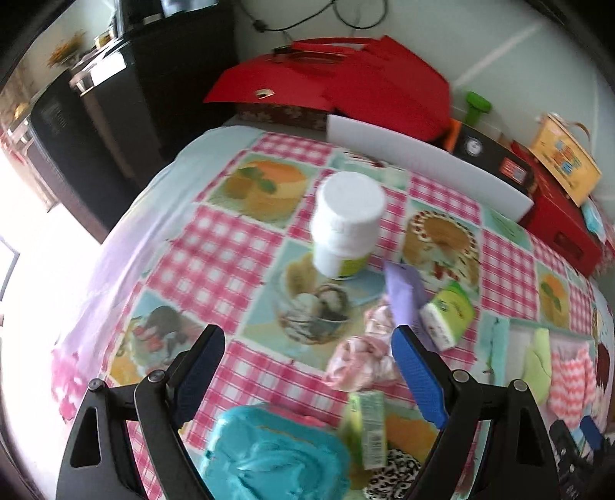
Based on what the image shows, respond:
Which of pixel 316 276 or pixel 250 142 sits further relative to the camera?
pixel 250 142

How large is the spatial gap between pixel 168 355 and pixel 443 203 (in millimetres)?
384

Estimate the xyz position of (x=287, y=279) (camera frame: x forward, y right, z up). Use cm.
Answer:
(23.8, -1.9, -1.5)

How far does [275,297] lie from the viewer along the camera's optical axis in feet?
0.751

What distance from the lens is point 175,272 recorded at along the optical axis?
0.766 feet

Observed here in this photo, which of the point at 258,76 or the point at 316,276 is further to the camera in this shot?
the point at 258,76

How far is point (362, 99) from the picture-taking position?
11.92 inches

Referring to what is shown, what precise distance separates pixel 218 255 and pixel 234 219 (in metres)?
0.050

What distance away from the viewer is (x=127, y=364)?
0.183 m

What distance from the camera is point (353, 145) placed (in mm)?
367

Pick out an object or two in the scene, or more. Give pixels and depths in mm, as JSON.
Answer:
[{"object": "white bottle", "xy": [346, 227], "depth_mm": 156}, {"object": "purple packet", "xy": [404, 296], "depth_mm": 188}, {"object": "checked tablecloth", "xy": [215, 246], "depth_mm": 252}, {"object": "teal fluffy cloth", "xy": [277, 458], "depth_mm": 93}, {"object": "white board", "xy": [423, 162], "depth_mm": 329}, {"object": "crumpled pink cloth", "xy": [359, 364], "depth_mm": 174}]

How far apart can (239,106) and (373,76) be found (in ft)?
1.294

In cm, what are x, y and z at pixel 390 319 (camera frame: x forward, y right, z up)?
(19.9, 7.6, -4.9)

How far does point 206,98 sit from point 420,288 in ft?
1.832

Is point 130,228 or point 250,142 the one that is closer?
point 130,228

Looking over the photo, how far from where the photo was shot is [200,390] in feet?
0.258

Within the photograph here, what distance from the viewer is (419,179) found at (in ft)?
0.993

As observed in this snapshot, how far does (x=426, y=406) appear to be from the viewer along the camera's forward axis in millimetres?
69
